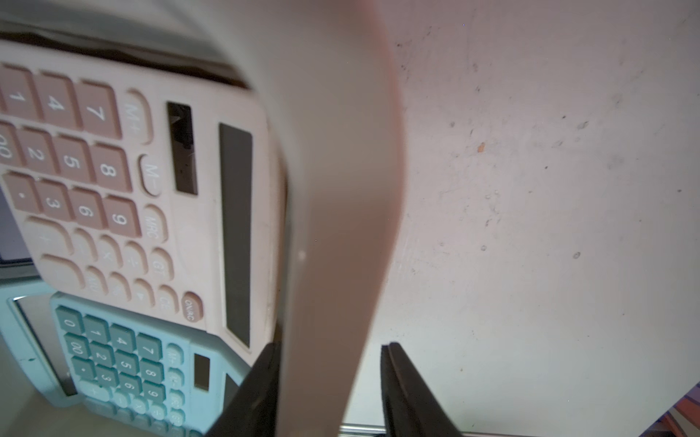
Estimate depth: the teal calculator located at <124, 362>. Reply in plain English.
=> 166 millimeters or so.
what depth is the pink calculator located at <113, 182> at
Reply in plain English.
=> Estimated at 114 millimeters.
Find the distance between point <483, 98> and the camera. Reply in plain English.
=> Estimated at 156 millimeters.
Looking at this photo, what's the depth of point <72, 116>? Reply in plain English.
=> Depth: 106 millimeters.
